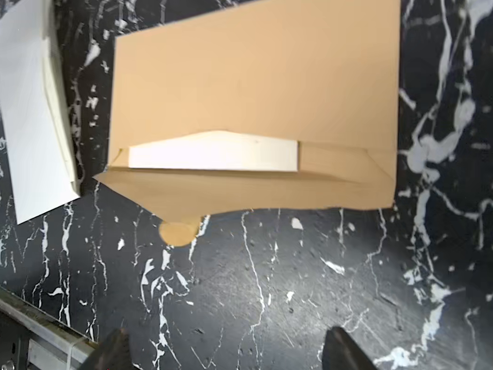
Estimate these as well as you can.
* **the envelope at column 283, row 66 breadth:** 13.2 centimeters
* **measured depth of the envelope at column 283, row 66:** 20.2 centimeters
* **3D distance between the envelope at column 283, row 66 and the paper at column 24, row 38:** 29.2 centimeters
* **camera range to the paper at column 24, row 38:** 33.4 centimeters
